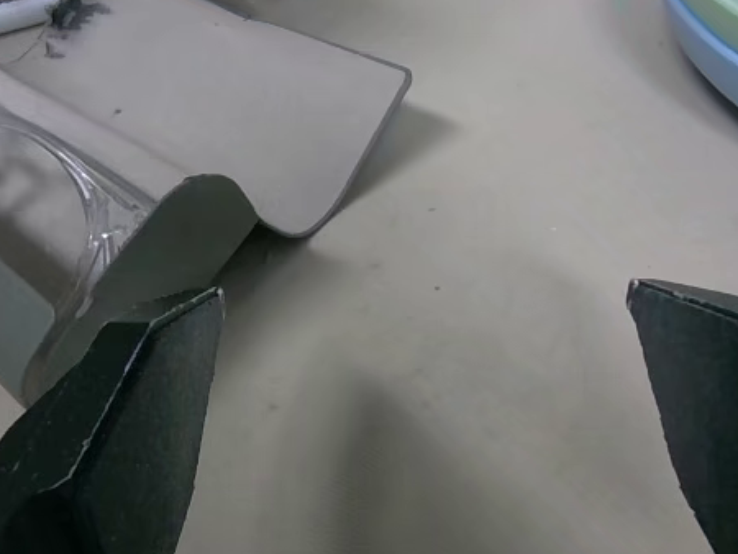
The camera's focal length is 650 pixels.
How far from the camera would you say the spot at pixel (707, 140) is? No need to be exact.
6 in
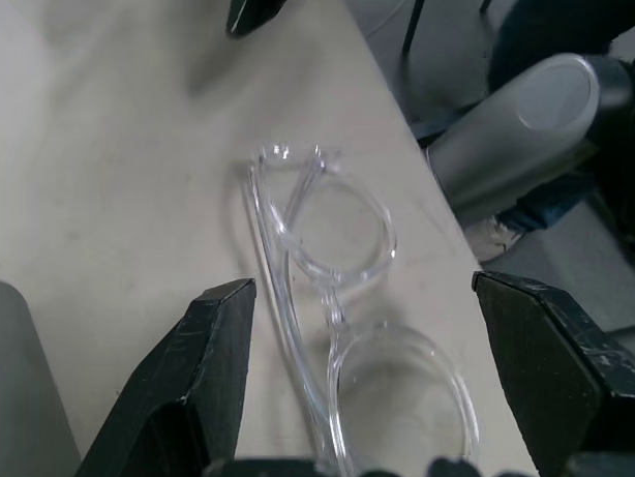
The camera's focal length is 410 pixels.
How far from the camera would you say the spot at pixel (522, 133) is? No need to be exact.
13 in
